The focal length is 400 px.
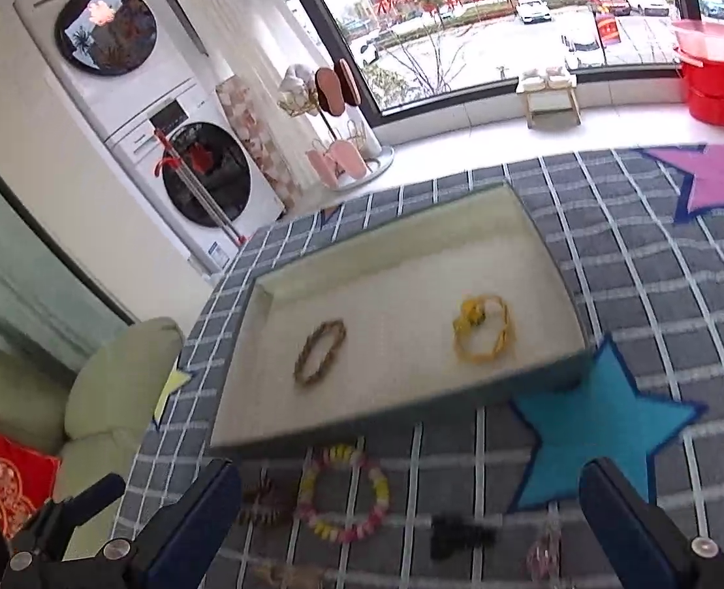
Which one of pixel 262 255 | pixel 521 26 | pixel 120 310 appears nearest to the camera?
pixel 262 255

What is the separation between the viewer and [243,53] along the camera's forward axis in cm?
169.1

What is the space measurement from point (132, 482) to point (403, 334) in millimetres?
347

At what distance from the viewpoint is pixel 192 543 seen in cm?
7.2

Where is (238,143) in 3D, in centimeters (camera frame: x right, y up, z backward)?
(-61.0, 74.3, -180.3)

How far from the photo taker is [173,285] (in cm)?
113.8

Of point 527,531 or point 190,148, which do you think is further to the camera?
point 190,148

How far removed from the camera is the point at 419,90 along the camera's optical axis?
1.92 metres

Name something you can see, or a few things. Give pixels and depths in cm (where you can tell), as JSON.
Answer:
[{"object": "yellow bracelet", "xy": [484, 329]}, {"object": "pink-and-yellow bead bracelet", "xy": [343, 502]}, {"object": "black clip", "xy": [461, 537], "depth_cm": 18.9}, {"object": "red cushion", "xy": [2, 491]}, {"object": "shallow pale tray", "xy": [264, 425]}, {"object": "shoe rack", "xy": [330, 93], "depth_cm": 161.7}]

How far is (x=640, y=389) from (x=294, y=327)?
1.015 ft

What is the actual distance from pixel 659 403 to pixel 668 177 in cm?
25.9

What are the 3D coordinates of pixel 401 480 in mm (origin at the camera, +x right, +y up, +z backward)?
(23, -118, -236)

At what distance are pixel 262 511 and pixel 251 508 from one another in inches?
0.46

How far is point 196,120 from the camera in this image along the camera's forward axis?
157.5 cm

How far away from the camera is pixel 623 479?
0.244 feet

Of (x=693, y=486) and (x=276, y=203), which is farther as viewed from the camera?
(x=276, y=203)

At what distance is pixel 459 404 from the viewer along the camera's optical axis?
0.24m

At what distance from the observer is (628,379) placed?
0.21m
